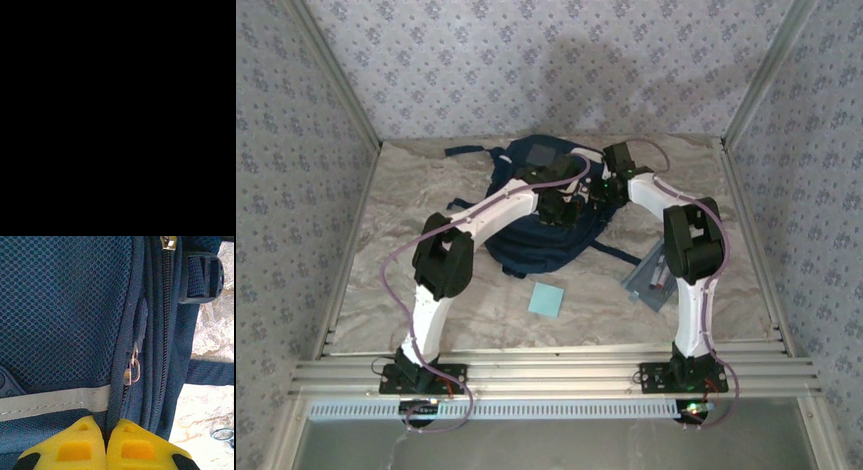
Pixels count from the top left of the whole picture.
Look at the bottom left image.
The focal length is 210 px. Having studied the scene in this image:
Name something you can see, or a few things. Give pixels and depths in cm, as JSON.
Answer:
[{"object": "backpack", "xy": [37, 306], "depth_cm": 8.7}]

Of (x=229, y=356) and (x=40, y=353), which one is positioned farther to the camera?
(x=229, y=356)

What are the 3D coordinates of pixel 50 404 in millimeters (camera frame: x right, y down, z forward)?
(-32, 24, 96)

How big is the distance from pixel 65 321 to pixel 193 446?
20.8 centimetres

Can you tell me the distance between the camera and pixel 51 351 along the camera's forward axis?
0.306 ft

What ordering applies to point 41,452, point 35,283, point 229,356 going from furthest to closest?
1. point 229,356
2. point 35,283
3. point 41,452

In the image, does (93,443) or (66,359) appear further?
(66,359)

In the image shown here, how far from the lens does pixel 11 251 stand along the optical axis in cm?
8.0

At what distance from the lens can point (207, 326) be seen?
0.693 feet

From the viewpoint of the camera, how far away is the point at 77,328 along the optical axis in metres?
0.095

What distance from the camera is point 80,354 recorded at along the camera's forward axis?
3.81 inches

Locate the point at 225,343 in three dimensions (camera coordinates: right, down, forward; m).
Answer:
(0.111, -0.010, 0.223)

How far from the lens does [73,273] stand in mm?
90

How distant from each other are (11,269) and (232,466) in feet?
0.991

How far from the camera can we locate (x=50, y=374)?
0.096m

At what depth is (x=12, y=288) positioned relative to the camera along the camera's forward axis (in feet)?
0.274

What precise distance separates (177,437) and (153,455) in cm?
17.1

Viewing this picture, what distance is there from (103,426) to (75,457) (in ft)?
0.055
